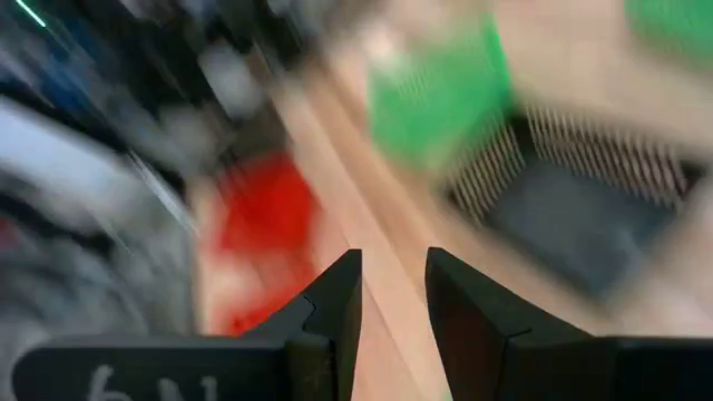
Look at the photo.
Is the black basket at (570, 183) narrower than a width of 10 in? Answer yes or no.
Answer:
Yes
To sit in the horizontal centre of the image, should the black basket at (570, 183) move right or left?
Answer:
Left
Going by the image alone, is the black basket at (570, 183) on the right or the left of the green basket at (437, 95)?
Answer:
Right
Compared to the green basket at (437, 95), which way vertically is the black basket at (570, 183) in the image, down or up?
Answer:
Down
